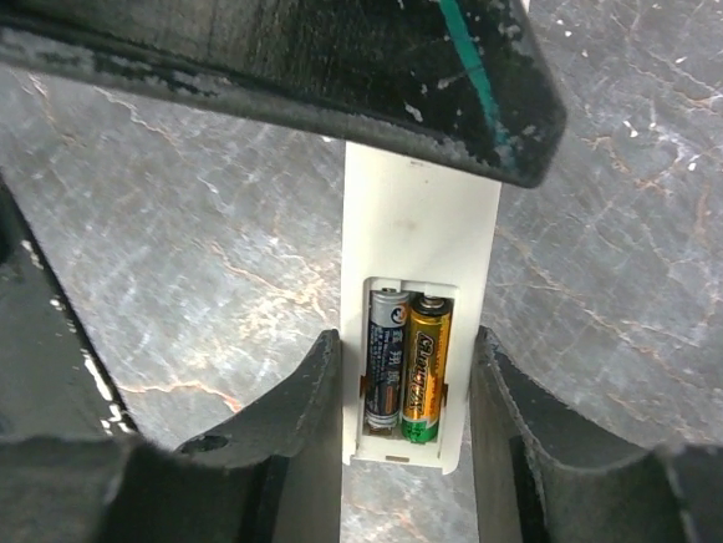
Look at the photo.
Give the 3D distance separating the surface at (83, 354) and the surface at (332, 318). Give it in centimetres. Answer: Approximately 13.2cm.
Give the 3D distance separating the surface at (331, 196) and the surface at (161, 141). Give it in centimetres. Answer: Approximately 9.8cm.
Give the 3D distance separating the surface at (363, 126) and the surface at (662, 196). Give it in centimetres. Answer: Approximately 22.3cm.
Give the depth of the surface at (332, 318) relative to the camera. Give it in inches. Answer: 10.5in, roughly.
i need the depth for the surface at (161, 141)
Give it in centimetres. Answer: The surface at (161, 141) sits about 29.8cm away.
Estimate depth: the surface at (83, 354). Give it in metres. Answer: That's 0.292m.
